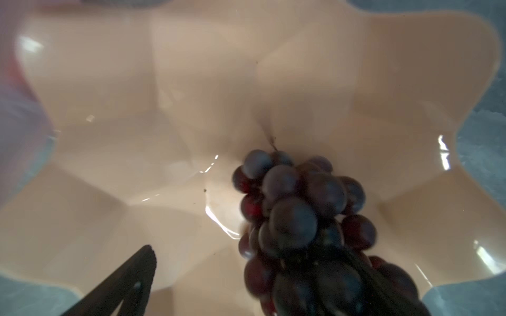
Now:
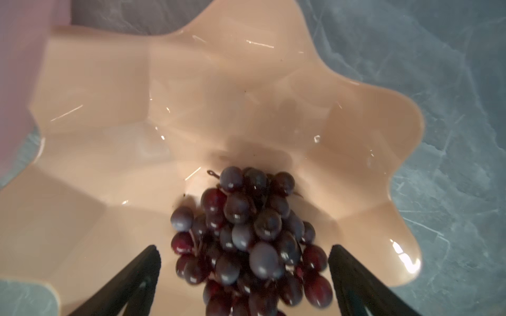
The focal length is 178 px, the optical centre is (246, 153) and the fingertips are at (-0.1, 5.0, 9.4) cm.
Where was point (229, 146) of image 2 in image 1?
[246, 131]
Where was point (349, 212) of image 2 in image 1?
[401, 189]
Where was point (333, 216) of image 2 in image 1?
[381, 196]
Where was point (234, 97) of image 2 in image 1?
[245, 71]
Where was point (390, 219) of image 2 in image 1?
[459, 189]
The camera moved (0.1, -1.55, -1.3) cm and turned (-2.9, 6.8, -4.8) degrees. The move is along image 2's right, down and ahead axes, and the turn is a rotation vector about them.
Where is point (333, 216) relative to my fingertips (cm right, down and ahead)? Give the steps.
Match in image 1: (381, 196)
Lens distortion: small, but non-square pixels can throw off triangulation
Depth by eye ≈ 15.1 cm
Right of the camera ≈ 7.4 cm
Down from the camera ≈ 5.0 cm
Offset = (right, down, depth) − fingertips = (7.4, 5.0, 15.1) − (-0.1, 5.0, 9.4) = (7.5, 0.0, 5.7) cm
Between the fingers? no
